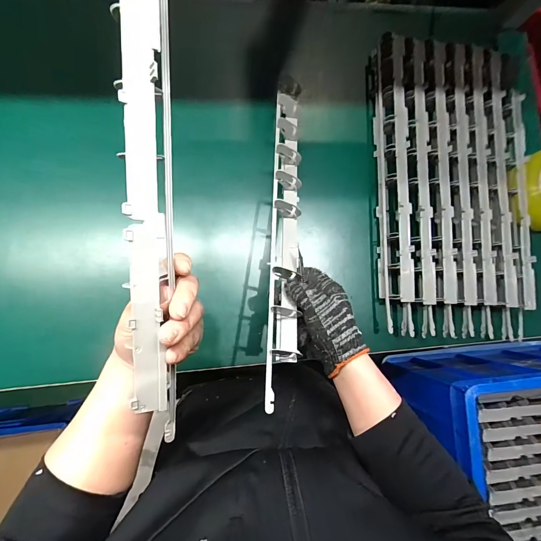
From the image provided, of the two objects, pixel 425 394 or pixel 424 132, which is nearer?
pixel 424 132

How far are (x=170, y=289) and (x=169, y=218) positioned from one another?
0.055 m

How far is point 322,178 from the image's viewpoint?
0.539 metres

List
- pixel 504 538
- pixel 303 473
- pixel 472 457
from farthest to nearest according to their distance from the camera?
pixel 472 457 > pixel 504 538 > pixel 303 473

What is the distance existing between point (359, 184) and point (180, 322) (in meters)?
0.410

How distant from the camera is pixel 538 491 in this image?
1.851 ft

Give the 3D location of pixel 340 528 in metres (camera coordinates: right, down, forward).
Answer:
(0.042, 0.156, 0.188)

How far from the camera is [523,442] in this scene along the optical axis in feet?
1.854

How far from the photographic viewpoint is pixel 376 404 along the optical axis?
0.329m

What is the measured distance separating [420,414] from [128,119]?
0.697m

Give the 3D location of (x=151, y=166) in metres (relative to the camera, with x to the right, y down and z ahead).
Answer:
(-0.081, -0.071, 0.215)

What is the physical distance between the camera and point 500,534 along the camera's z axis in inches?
11.10

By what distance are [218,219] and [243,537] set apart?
0.397m

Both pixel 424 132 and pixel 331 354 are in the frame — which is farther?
pixel 424 132

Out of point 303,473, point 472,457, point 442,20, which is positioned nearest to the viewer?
point 303,473

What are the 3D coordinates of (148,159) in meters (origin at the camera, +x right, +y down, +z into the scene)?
(-0.083, -0.075, 0.214)

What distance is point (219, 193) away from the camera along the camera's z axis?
501 millimetres

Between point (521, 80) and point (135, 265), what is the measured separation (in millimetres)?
686

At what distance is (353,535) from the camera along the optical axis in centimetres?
18.5

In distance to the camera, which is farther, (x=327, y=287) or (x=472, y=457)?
(x=472, y=457)

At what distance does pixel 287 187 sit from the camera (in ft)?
1.433

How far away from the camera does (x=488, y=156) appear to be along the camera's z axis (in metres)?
0.503

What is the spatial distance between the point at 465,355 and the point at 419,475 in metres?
0.567
